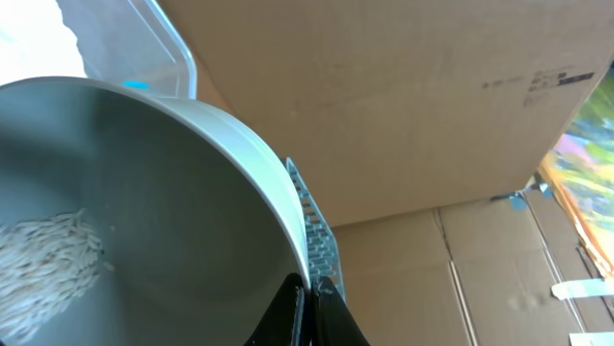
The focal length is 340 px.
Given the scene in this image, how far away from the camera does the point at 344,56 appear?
0.604 metres

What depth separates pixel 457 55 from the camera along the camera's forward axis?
62.3 centimetres

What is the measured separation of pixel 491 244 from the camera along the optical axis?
1.128m

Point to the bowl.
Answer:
(173, 191)

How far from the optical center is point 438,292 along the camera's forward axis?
3.642ft

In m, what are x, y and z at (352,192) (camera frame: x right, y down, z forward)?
(0.136, 0.059, 1.010)

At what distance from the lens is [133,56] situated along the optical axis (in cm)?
30.1

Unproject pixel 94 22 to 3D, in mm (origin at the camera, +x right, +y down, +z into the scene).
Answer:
(-175, -124, 274)

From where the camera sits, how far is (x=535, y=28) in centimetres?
58.7

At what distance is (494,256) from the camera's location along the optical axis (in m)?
1.111

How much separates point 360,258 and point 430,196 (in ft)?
1.131

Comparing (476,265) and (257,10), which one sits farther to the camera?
(476,265)

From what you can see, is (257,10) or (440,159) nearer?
(257,10)

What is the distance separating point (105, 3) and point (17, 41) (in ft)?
0.242

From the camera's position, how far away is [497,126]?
0.811 metres

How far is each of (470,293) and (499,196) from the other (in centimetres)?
36.1

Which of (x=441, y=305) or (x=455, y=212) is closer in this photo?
(x=441, y=305)

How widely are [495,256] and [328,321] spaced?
124.3cm
